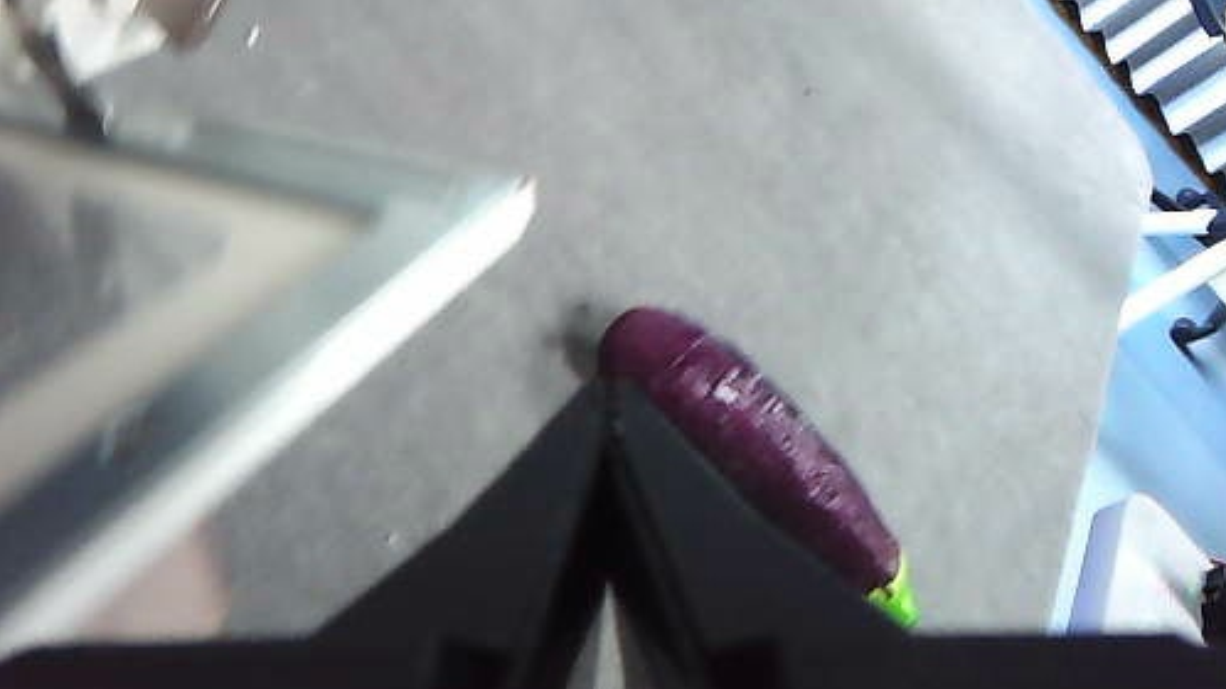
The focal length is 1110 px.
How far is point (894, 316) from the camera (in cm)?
56.3
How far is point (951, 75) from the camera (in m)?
0.745
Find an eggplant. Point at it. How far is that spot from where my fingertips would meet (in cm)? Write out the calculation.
Where the fingertips would meet: at (613, 464), depth ≈ 12.3 cm
Eggplant: at (744, 439), depth ≈ 40.2 cm
Ahead = object depth − fingertip depth = 40.2 − 12.3 = 27.9 cm
Right of the fingertips ≈ 4.9 cm
Down from the fingertips ≈ 5.8 cm
Distance = √(ahead² + right² + down²) = √(27.9² + 4.9² + 5.8²) = 28.9 cm
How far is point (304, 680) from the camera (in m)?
0.055
